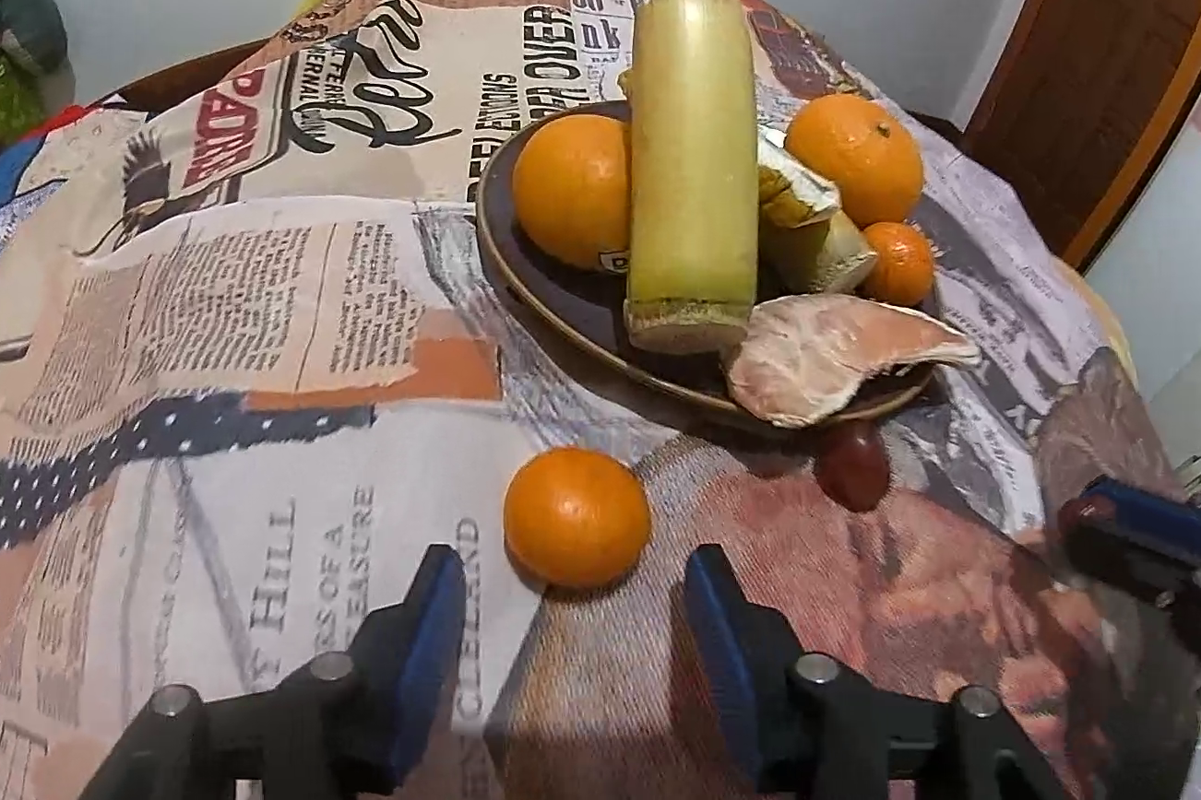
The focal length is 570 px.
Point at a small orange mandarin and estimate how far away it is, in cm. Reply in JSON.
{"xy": [577, 518], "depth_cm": 12.0}
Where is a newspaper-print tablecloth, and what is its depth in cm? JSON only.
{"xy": [208, 338], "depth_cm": 15.9}
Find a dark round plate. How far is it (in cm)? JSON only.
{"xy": [541, 311], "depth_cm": 16.7}
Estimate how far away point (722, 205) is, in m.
0.138
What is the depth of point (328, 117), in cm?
27.1
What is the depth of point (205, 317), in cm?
16.4
